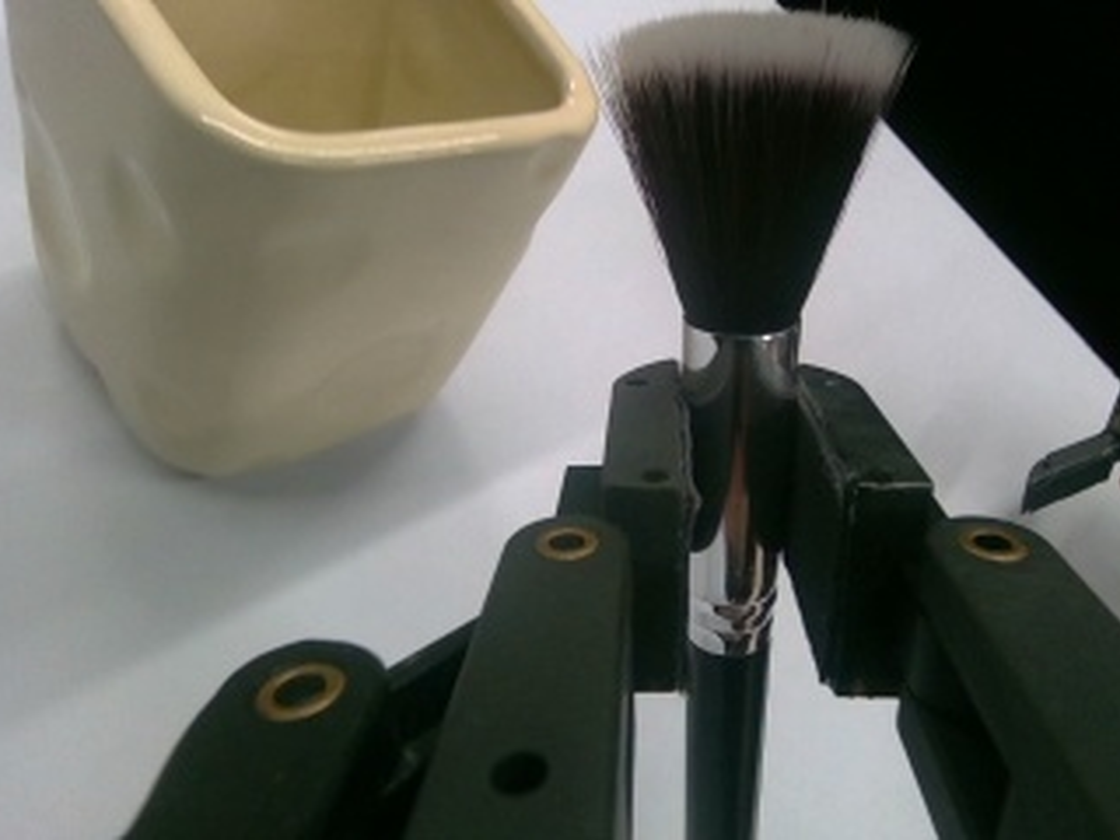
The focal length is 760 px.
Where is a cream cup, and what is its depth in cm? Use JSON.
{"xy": [281, 264], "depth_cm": 12.0}
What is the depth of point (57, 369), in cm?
17.8
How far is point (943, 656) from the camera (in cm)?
7.2
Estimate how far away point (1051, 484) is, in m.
0.30
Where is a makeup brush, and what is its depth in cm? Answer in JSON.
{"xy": [740, 225], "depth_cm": 8.1}
